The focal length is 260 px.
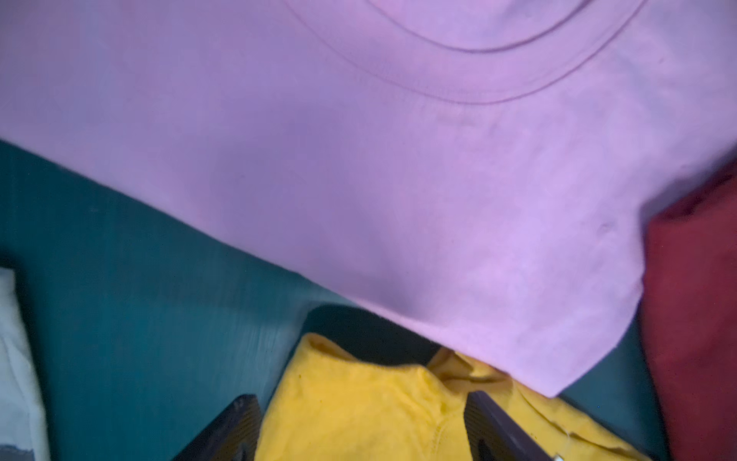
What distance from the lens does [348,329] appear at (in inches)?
5.18

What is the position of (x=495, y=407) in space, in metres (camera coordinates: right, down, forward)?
(0.040, 0.048, 0.078)

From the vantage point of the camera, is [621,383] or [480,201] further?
[621,383]

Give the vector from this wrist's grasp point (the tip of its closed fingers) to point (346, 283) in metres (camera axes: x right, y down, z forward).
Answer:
(-0.009, -0.030, 0.028)

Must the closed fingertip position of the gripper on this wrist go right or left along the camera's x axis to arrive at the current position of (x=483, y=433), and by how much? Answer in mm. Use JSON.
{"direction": "right", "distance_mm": 35}

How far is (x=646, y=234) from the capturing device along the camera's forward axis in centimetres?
12.8

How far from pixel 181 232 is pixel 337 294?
0.073 meters

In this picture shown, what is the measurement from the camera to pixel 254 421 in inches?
3.49

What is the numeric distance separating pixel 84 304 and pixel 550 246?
21.7cm

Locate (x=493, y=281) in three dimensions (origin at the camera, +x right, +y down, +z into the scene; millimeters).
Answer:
(63, 20, 127)

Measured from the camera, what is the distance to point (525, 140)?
0.115m

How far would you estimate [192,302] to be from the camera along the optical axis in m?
0.118

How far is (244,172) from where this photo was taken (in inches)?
4.21

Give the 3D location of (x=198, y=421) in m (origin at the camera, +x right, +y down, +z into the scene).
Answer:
(-0.087, 0.089, 0.133)

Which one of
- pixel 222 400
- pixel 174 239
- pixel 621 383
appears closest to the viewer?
pixel 174 239

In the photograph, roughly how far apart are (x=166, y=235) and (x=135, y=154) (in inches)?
1.23

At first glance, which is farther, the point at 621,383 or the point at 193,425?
the point at 621,383

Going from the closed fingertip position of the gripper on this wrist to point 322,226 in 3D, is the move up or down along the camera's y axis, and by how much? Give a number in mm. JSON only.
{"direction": "up", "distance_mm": 55}

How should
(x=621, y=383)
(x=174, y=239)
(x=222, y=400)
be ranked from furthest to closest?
(x=621, y=383), (x=222, y=400), (x=174, y=239)

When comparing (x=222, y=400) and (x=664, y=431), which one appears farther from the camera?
(x=664, y=431)

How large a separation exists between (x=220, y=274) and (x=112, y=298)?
47 mm

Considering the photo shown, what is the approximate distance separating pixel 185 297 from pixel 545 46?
0.611 feet

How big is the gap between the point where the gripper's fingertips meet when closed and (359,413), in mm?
57

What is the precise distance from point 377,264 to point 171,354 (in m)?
0.106

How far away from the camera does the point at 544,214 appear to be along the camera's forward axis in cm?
12.3

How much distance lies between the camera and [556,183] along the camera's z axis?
0.120 m

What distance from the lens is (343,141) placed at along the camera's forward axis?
0.360 ft
